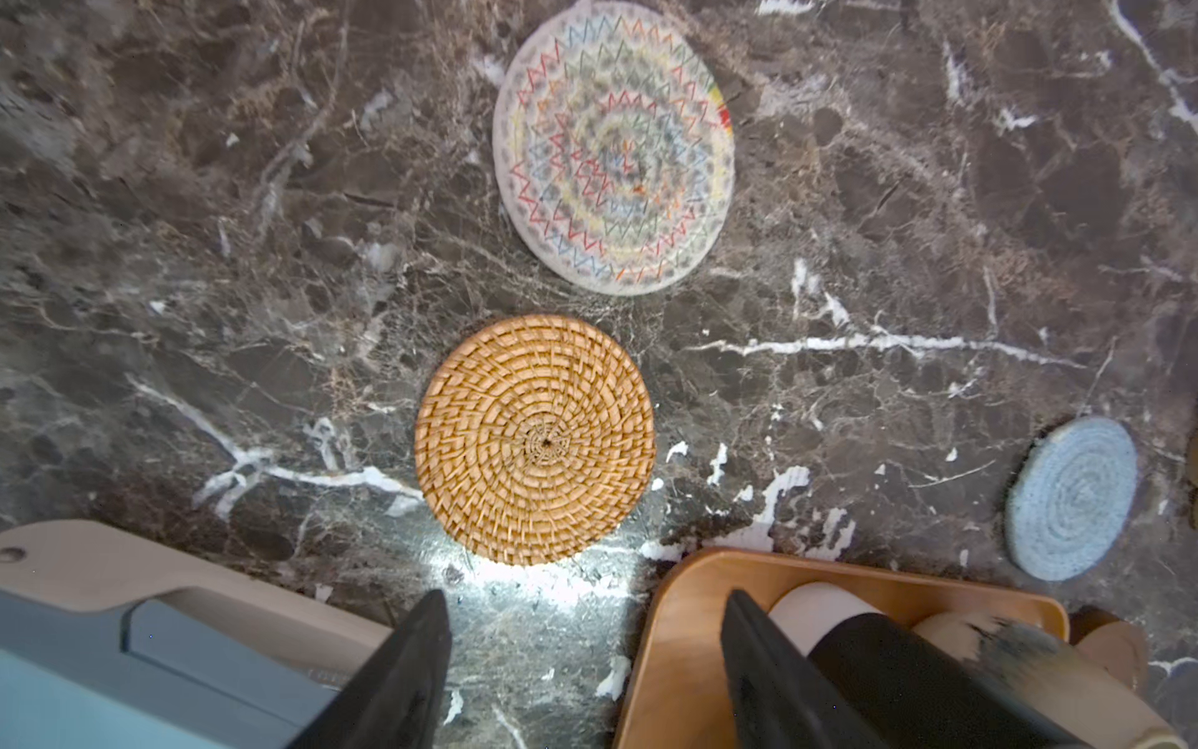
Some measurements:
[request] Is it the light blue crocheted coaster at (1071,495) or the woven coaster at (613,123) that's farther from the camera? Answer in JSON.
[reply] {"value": "light blue crocheted coaster"}
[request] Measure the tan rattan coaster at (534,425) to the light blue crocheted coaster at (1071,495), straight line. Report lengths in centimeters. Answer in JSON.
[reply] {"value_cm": 35.1}
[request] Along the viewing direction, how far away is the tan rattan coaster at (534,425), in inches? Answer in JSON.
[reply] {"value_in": 7.3}
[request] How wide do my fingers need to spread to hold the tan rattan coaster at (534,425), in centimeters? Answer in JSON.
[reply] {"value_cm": 10.6}
